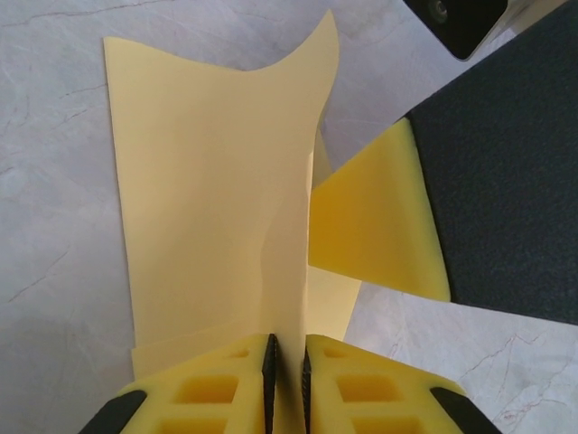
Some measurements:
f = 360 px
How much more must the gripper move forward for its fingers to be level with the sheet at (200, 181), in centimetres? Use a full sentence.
Ignoring sideways offset, the sheet at (200, 181) is ahead of the fingertips along the approach axis by 4.9 centimetres.
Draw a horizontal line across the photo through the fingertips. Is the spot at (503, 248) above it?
Yes.
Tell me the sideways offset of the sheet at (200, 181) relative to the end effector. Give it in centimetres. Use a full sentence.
The off-center distance of the sheet at (200, 181) from the gripper centerline is 3.0 centimetres to the left.
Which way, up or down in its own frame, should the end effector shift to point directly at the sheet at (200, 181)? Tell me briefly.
Shift up.
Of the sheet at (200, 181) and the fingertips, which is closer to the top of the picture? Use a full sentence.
The sheet at (200, 181) is closer to the top edge than the fingertips.
